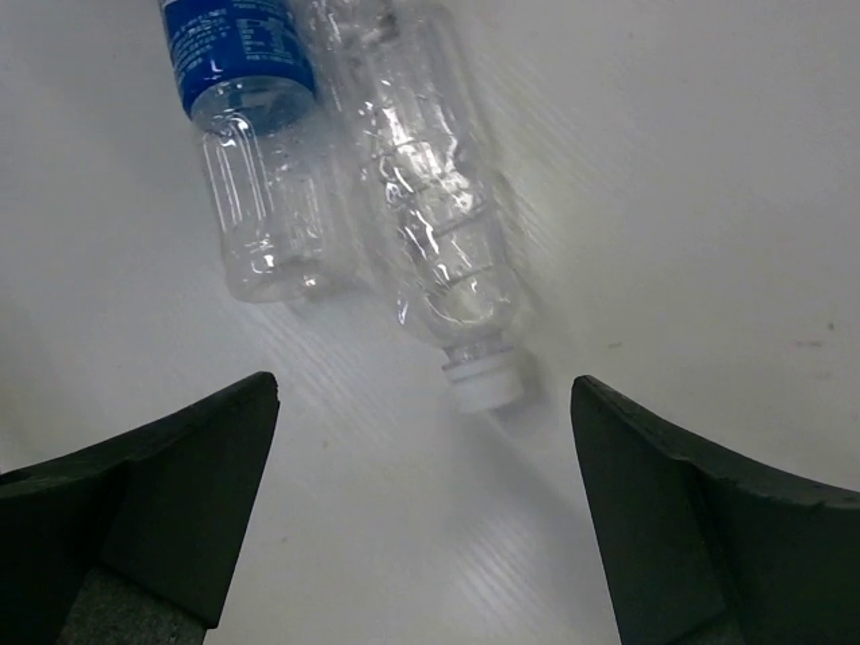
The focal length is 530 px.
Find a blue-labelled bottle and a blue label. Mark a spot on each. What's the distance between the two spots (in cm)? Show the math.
Blue-labelled bottle: at (243, 73), depth ≈ 23.6 cm
Blue label: at (222, 39), depth ≈ 23.5 cm
Difference across the image ≈ 1.7 cm
Depth difference = 23.6 - 23.5 = 0.1 cm
Straight-line distance = sqrt(difference across the image^2 + depth difference^2) = sqrt(1.7^2 + 0.1^2) = 1.7 cm
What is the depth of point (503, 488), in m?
0.262
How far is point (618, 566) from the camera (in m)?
0.109
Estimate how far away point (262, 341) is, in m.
0.297
